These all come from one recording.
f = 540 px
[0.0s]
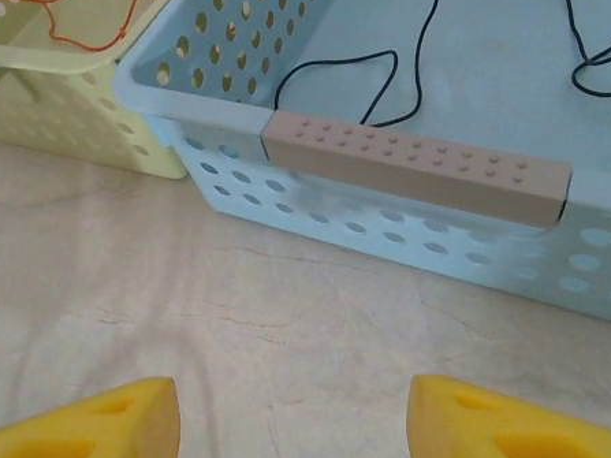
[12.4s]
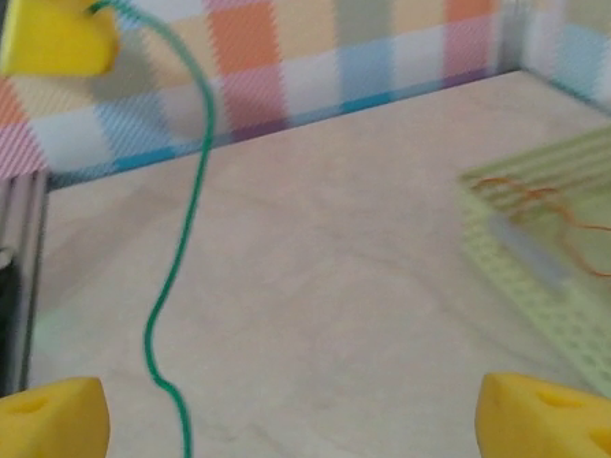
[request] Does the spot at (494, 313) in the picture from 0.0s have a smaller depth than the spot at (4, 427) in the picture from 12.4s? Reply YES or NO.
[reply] NO
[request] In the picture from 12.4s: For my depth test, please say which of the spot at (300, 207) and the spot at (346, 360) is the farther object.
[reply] the spot at (300, 207)
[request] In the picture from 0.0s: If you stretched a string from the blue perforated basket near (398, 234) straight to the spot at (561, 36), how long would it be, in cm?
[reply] 15.3 cm
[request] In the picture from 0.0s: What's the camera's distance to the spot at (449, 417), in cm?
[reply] 7.5 cm
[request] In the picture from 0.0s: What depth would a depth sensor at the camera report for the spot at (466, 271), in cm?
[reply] 19.5 cm
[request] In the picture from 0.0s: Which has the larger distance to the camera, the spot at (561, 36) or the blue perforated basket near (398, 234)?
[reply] the spot at (561, 36)
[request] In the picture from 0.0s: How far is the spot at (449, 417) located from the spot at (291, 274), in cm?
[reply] 14.8 cm
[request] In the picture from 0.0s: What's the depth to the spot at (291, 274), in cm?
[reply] 22.1 cm
